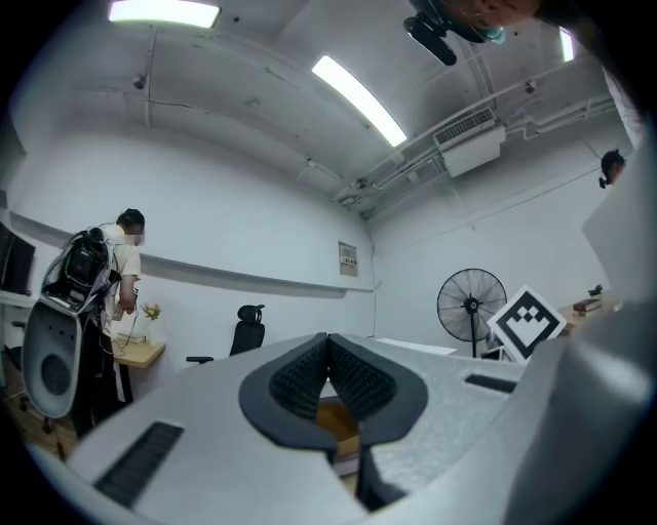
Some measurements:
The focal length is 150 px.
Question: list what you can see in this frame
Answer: A person wearing a backpack rig, a desk with flowers, an office chair, a black standing fan, a black-and-white marker board, ceiling lights, a wall-mounted unit and the gripper's jaws.

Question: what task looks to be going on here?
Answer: Unclear, maybe setting up or testing equipment

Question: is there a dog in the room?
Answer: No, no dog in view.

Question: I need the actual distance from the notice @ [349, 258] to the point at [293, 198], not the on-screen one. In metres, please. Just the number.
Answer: 1.31

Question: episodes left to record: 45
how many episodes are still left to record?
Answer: There are 45 episodes left to record.

